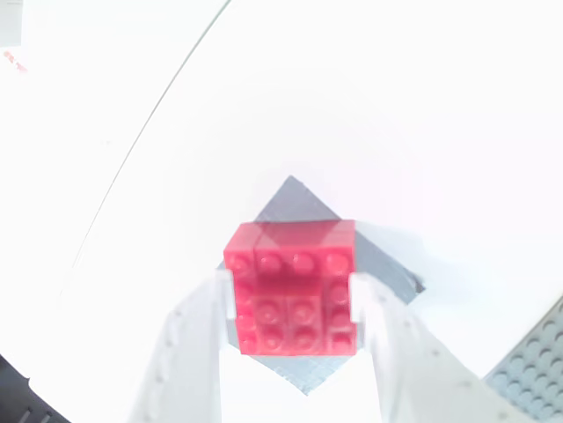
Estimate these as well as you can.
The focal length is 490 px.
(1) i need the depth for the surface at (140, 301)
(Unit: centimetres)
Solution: 14.7 cm
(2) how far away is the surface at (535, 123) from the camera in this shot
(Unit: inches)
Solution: 4.7 in
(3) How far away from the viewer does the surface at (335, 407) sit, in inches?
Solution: 5.9 in
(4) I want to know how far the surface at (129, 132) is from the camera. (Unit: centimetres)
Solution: 13.3 cm
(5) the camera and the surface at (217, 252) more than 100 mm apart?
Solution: yes
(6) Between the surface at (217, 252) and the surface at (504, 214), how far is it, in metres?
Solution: 0.084 m
